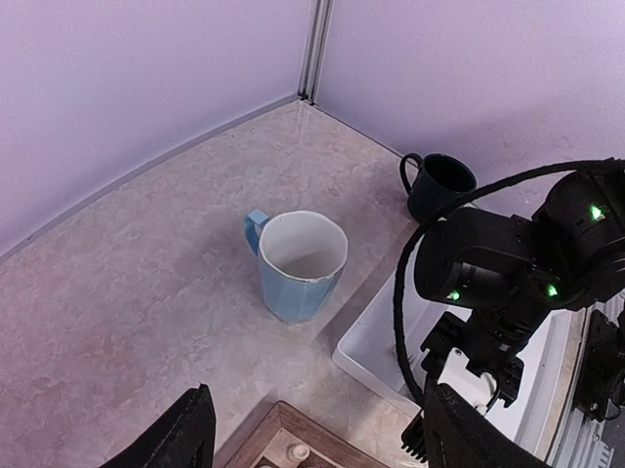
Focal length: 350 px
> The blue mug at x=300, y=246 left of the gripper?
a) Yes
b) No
a
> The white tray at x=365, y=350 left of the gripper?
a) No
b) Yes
a
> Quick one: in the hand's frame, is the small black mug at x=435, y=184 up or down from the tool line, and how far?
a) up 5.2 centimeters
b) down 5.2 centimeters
b
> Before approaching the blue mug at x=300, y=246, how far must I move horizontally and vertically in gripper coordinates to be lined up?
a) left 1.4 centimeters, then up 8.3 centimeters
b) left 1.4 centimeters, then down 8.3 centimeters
b
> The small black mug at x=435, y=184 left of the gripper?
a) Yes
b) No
b
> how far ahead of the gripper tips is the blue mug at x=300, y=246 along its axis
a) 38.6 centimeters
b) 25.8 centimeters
b
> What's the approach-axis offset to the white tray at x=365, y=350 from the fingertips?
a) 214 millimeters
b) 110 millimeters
a
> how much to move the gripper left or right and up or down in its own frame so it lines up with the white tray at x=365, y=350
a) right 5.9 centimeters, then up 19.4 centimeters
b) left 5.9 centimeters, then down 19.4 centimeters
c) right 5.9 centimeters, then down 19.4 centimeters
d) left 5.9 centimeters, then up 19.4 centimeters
c
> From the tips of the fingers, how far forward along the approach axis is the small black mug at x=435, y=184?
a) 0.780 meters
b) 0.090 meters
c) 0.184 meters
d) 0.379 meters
d
